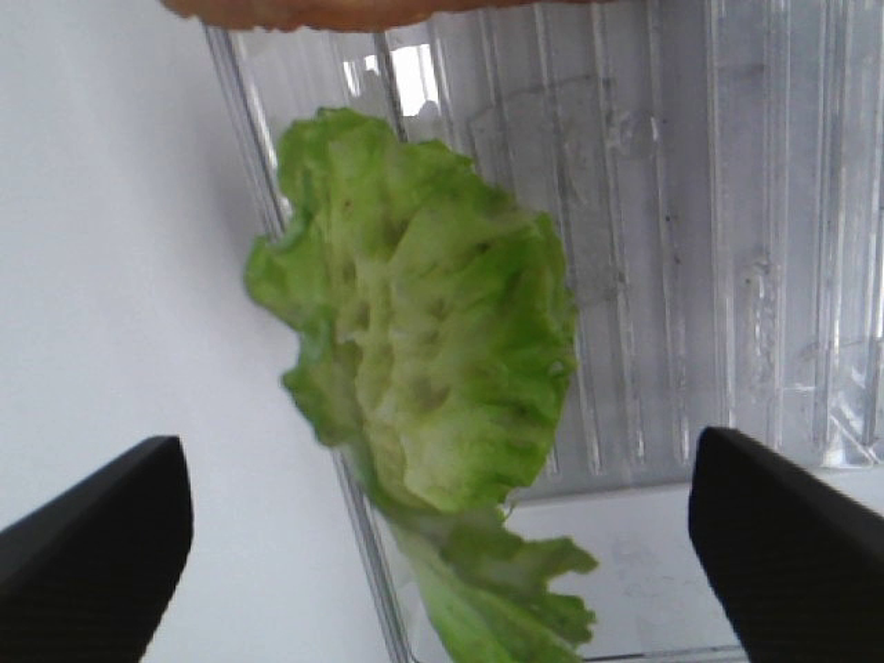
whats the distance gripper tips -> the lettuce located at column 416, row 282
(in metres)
The gap is 0.040 m.
